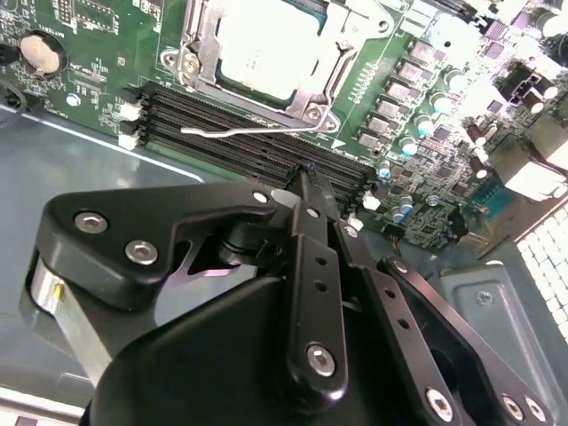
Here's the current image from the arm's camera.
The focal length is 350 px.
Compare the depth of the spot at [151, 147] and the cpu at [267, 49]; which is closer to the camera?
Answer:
the cpu at [267, 49]
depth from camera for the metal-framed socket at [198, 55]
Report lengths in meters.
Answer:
approximately 0.18 m
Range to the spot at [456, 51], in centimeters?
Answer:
approximately 17 cm
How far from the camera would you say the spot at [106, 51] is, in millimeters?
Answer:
approximately 188 mm
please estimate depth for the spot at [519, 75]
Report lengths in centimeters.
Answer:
approximately 17 cm
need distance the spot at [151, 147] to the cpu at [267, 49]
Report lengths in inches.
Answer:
approximately 4 in
